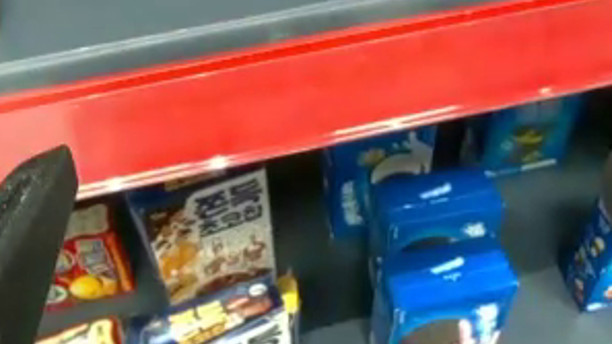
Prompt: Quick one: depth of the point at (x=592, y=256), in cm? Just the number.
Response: 57

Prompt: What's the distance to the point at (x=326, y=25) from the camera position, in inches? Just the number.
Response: 9

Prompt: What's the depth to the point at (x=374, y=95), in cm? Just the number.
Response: 24

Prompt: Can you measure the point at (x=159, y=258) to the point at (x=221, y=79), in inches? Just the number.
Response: 13

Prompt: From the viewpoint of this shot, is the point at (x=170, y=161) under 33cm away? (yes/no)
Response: Yes

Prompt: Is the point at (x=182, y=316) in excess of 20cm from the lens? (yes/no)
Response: Yes

